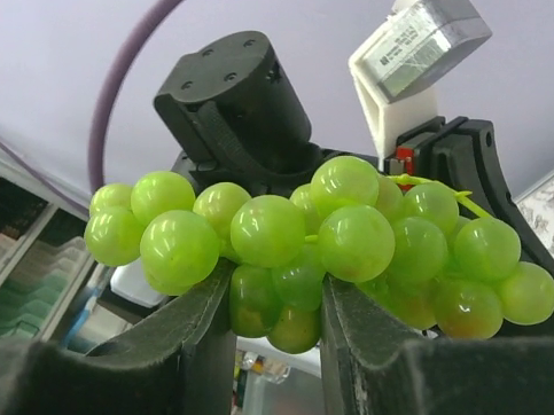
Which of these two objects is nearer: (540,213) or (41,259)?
(540,213)

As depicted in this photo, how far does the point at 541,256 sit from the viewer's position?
0.672 ft

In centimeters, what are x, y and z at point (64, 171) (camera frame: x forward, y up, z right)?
(75.8, 6.0, -35.0)

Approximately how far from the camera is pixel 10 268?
2.328 m

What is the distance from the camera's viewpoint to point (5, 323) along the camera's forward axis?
2.188 m

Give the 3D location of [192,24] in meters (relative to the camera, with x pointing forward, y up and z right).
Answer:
(0.598, 0.243, -0.113)

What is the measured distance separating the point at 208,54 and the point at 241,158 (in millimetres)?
61

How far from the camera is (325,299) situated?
0.336ft

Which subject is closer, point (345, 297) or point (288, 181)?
point (345, 297)

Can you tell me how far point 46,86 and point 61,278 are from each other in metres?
2.010

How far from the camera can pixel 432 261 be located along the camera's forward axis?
0.131 metres

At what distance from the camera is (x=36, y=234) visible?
2.513 metres

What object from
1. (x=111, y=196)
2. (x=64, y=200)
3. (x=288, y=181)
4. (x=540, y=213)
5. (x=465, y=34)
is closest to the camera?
(x=111, y=196)

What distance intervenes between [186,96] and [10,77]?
0.576m

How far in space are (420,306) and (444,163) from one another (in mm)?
77

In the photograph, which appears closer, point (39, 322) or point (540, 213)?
point (540, 213)

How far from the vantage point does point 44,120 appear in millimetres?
703

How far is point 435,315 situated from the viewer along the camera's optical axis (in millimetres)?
134

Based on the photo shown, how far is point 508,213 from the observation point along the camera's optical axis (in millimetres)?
209

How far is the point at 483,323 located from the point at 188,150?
181 millimetres

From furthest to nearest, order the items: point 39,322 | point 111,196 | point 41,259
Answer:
point 41,259
point 39,322
point 111,196

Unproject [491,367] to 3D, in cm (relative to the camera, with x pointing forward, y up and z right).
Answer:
(3.2, -1.2, 1.6)

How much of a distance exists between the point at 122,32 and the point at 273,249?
58.9cm
